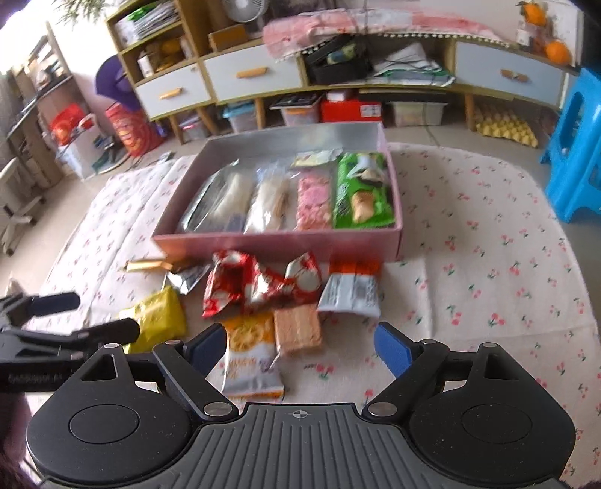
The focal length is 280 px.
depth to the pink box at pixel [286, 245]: 9.5 in
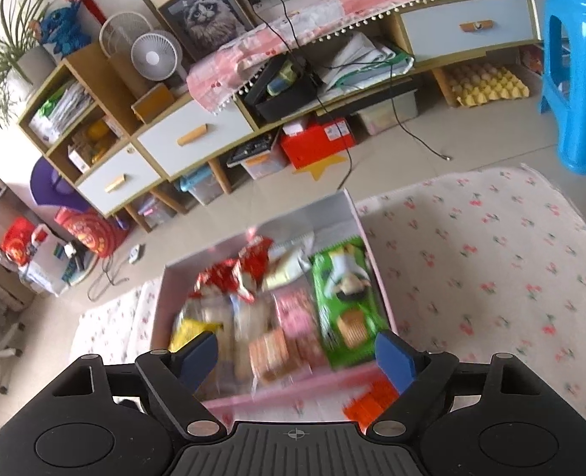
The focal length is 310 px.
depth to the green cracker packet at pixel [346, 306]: 9.2 in
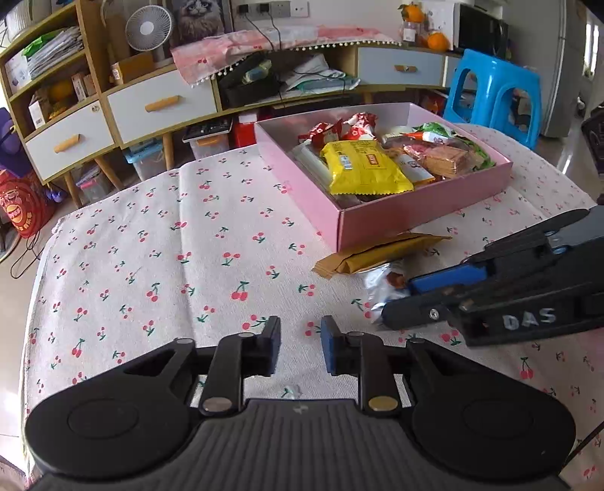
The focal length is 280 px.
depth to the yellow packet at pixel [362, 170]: 6.6 in
